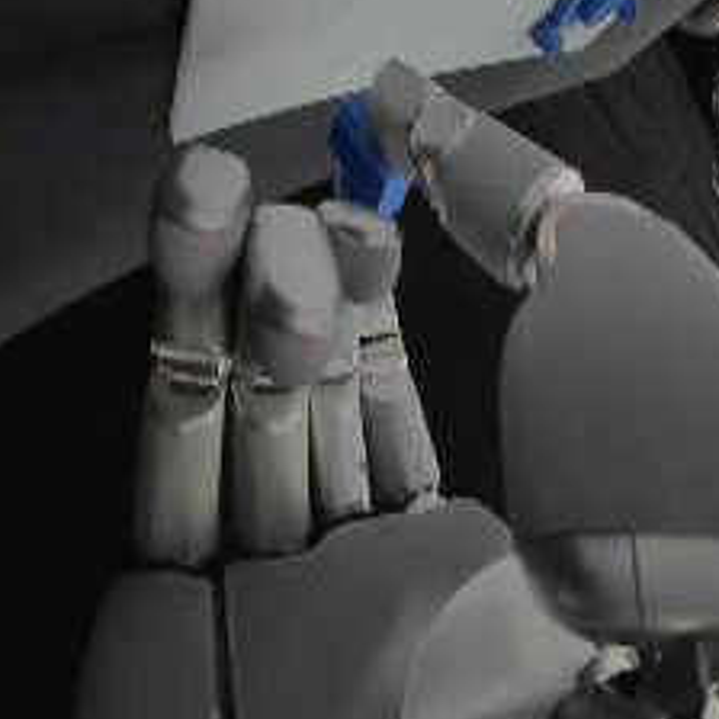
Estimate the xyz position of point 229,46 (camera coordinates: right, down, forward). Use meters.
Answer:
(-0.043, -0.075, 0.117)

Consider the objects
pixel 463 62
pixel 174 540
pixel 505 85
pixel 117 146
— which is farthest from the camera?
pixel 505 85

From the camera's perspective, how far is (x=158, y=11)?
0.097 meters

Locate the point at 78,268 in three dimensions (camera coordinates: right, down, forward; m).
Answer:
(-0.138, -0.029, 0.189)

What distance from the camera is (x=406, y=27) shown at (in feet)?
0.529

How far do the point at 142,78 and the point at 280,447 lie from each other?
0.100 metres

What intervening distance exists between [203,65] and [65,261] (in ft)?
0.362

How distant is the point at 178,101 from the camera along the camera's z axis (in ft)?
0.419

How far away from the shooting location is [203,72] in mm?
122

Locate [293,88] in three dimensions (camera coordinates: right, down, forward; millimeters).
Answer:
(-29, -86, 160)

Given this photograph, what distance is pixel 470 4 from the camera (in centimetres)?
16.8

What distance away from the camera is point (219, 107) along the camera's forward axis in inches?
5.65

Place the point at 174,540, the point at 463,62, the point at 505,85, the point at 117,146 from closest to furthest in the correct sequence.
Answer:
the point at 174,540 → the point at 117,146 → the point at 463,62 → the point at 505,85

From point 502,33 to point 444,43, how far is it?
0.054 metres

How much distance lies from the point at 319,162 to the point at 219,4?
16.6cm

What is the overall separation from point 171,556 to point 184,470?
0.051 ft

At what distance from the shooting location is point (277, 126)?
19.3 centimetres

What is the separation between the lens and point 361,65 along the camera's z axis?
6.75 inches

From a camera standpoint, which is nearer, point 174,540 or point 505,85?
point 174,540

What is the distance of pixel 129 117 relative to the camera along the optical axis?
0.419 ft

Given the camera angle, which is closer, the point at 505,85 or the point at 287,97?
the point at 287,97

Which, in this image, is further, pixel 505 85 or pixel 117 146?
pixel 505 85

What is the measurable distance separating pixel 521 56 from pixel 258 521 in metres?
0.308
